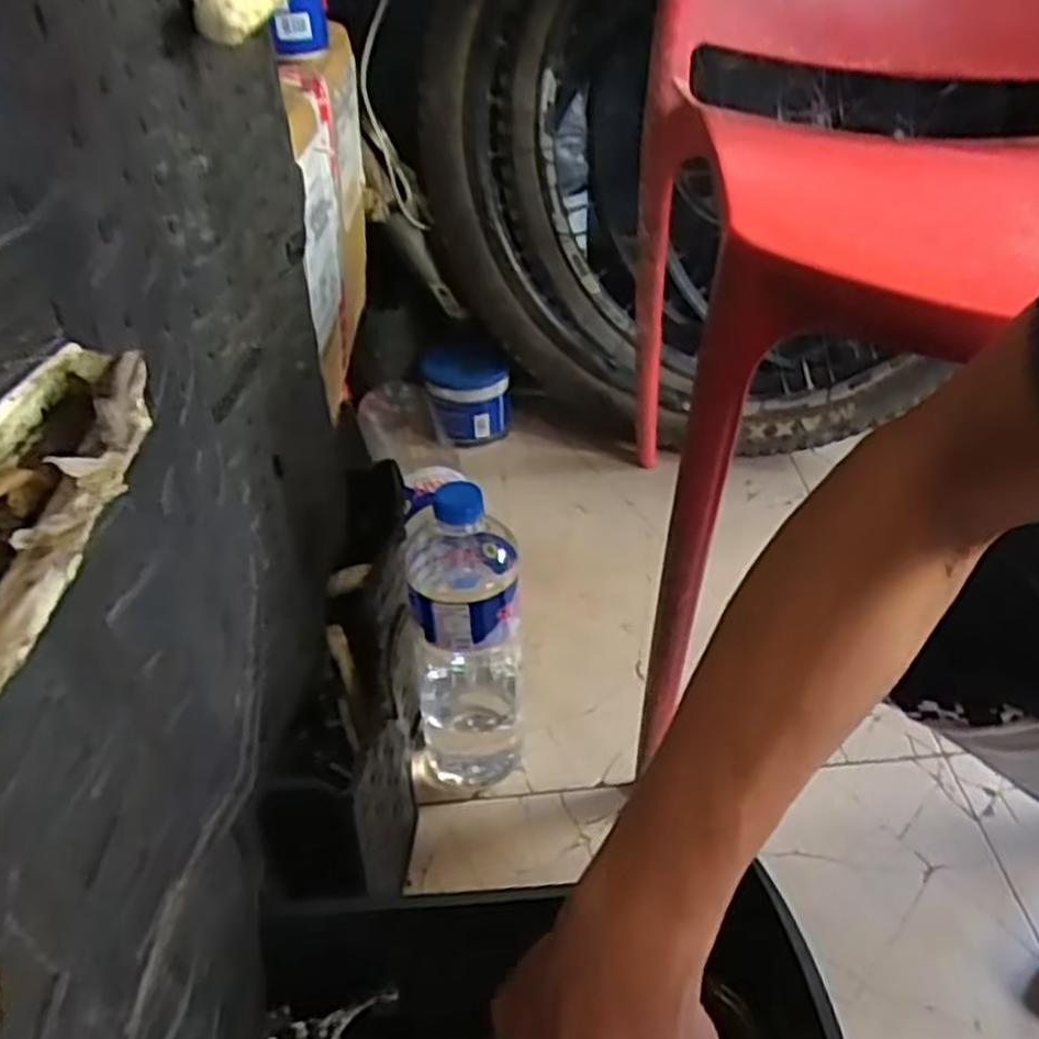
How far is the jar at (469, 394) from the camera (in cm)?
107.5
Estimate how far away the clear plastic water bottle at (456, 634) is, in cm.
63.7
